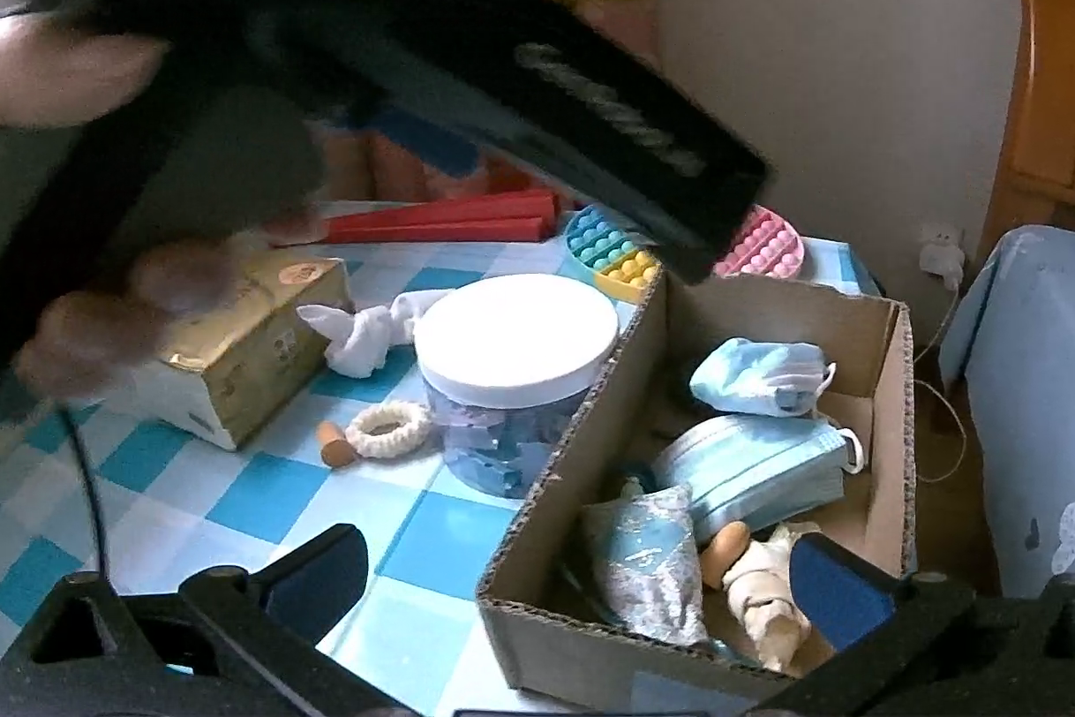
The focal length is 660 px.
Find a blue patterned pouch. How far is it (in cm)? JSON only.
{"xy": [649, 563], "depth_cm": 24.0}
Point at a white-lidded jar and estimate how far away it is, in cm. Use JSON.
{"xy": [516, 351], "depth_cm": 29.7}
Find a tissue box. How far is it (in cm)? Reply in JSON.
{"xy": [243, 343], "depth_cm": 33.6}
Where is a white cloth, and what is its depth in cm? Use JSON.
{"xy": [366, 329], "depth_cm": 38.6}
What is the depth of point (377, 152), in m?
0.76
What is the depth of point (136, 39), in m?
0.07
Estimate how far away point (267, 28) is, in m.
0.07
